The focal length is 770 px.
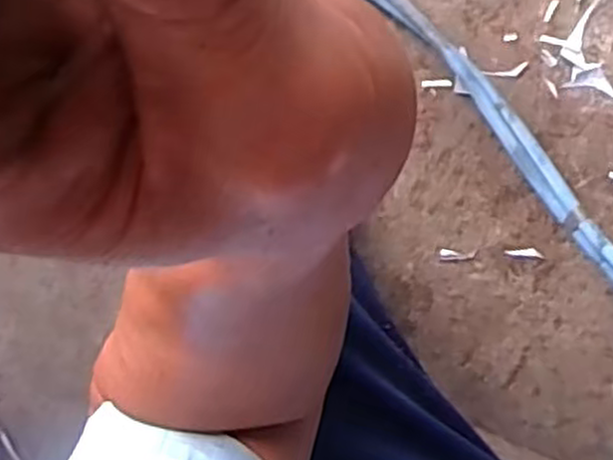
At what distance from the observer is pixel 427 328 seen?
2.948ft

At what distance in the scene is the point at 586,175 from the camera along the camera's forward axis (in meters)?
0.87

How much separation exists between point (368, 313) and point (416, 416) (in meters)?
0.07

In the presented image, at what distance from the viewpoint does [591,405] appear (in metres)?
0.89

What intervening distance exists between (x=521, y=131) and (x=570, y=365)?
284 mm

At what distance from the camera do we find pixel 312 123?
0.10m

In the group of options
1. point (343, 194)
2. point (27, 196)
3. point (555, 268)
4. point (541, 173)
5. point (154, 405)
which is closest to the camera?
point (27, 196)

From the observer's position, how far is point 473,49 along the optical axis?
87.6cm

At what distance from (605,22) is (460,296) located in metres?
0.36

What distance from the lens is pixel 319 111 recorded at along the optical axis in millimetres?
103

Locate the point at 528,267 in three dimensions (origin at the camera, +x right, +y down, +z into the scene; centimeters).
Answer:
(25.8, 4.3, 88.5)

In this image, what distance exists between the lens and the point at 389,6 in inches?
33.54

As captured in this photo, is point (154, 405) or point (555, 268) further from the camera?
point (555, 268)

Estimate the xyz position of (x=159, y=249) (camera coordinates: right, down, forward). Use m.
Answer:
(-0.022, 0.003, 0.117)

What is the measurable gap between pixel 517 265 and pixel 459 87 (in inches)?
8.53

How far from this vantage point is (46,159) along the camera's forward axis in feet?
0.33

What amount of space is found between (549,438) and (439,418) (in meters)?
0.49

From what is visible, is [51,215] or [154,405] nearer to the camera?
[51,215]

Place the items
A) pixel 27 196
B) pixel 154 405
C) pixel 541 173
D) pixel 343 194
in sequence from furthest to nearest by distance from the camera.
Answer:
pixel 541 173 → pixel 154 405 → pixel 343 194 → pixel 27 196

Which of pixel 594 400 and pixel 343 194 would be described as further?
pixel 594 400

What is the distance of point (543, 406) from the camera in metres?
0.89

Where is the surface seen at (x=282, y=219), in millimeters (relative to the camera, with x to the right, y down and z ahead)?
(-4, -2, 120)

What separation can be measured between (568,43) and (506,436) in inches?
18.06
